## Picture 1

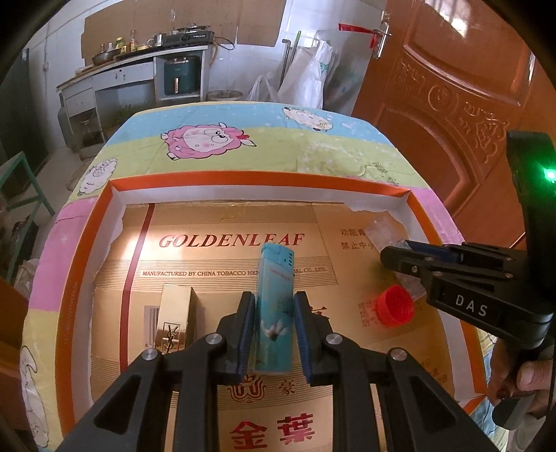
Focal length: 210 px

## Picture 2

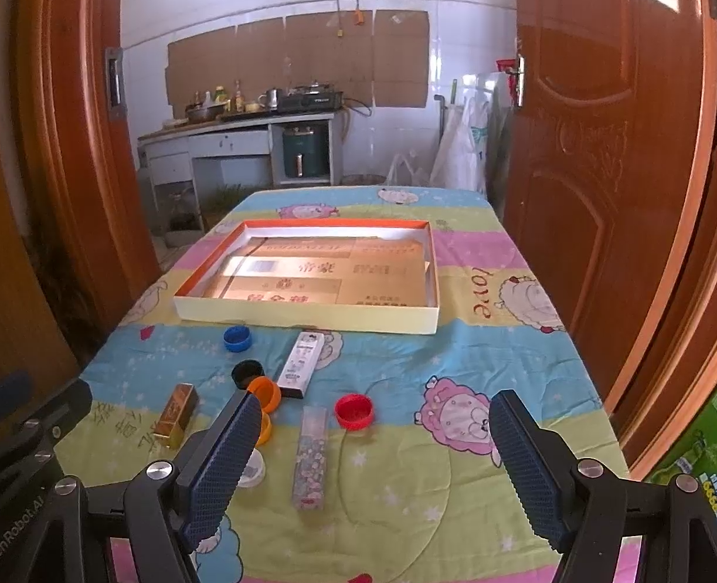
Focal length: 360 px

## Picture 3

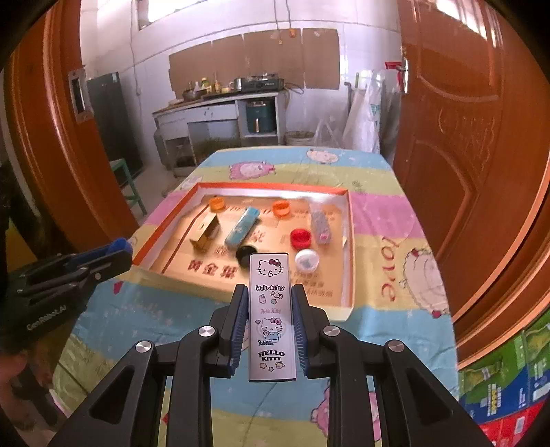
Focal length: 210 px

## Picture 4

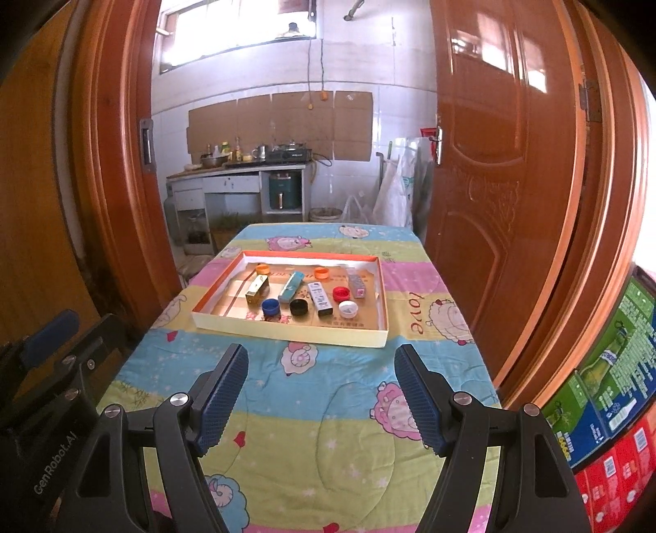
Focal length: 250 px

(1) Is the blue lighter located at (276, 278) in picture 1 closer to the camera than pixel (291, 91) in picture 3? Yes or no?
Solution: yes
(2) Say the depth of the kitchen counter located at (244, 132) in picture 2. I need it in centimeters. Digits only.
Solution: 172.3
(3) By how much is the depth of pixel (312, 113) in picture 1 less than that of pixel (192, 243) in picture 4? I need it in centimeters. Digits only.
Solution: 175.7
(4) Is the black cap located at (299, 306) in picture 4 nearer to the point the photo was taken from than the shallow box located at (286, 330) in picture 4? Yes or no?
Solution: no
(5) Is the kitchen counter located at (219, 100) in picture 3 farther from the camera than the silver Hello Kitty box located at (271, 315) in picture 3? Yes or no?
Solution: yes
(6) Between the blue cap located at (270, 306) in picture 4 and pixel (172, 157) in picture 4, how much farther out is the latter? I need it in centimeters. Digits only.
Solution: 169.4
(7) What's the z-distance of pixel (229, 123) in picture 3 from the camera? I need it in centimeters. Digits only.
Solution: 181.1
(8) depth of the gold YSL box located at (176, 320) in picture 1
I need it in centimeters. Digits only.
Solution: 9.8
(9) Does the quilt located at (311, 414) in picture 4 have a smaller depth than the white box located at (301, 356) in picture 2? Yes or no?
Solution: yes
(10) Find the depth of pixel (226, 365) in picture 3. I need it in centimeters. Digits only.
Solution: 6.6
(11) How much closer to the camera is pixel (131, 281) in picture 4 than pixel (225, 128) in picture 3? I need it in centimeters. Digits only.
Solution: 152.2
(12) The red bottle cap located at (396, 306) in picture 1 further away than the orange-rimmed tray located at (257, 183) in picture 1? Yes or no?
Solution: no
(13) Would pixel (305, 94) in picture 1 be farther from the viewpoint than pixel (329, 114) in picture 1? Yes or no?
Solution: yes
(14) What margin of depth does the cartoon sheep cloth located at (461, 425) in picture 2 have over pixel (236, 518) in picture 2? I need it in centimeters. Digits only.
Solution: 6.3
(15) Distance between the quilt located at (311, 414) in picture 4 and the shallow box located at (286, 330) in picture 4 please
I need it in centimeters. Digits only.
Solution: 12.7
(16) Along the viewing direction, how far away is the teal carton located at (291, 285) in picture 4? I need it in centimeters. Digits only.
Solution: 45.0
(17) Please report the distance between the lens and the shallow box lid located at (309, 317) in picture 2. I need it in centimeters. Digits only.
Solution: 37.0
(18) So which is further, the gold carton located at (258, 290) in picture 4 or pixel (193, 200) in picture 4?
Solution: pixel (193, 200) in picture 4
